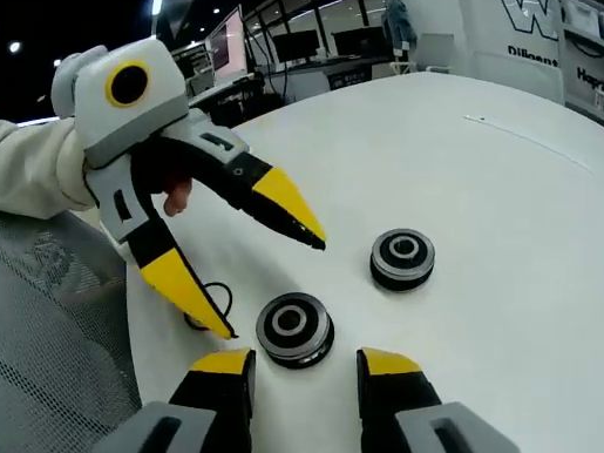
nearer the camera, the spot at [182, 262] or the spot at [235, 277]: The spot at [182, 262]
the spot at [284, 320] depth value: 12.9 cm
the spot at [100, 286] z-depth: 18.8 cm
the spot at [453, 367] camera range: 9.8 cm
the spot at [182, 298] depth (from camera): 9.4 cm
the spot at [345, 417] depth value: 9.5 cm
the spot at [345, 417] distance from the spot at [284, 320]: 6.3 cm
